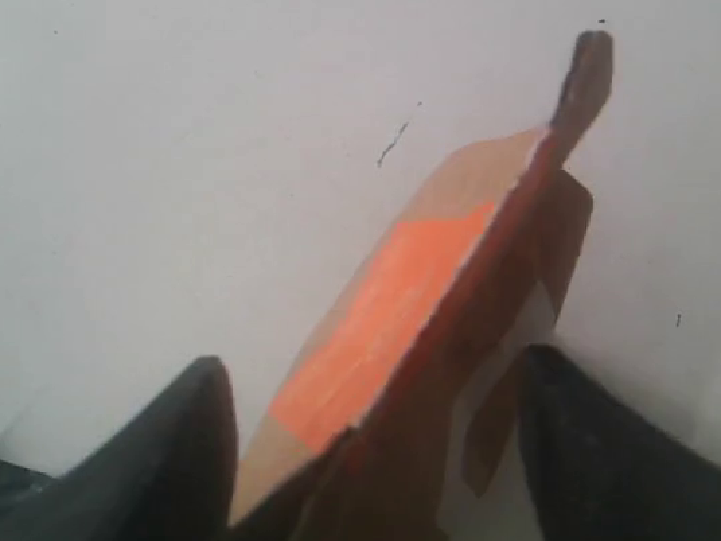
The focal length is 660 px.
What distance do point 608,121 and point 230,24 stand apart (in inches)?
8.38

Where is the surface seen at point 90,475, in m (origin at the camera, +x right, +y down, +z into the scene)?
(-0.033, 0.025, 0.083)

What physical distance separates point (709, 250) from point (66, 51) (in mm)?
345

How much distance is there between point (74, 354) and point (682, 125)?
301 mm

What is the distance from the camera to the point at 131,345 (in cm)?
29.1

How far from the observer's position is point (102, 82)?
1.170 ft

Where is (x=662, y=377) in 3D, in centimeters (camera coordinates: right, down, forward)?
(12.2, 4.3, 27.3)

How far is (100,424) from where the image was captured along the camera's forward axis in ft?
0.911

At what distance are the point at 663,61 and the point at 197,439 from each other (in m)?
0.328

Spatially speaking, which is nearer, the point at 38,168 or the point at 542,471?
the point at 542,471

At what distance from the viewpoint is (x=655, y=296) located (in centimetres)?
28.7

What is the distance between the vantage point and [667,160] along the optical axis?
0.314 meters

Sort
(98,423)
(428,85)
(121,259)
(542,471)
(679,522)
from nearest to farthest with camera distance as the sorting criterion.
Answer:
(679,522) → (542,471) → (98,423) → (121,259) → (428,85)

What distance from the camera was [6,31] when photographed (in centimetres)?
37.1

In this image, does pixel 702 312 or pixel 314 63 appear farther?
pixel 314 63

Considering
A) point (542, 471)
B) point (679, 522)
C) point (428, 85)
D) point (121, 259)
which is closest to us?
point (679, 522)

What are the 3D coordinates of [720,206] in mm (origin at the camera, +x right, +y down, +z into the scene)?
(164, -29, 303)

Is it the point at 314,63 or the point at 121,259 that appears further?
the point at 314,63

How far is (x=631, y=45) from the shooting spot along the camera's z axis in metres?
0.344

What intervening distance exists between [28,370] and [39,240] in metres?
0.063

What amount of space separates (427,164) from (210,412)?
0.239 metres

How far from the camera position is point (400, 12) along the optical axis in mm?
366

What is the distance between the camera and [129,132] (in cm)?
34.2
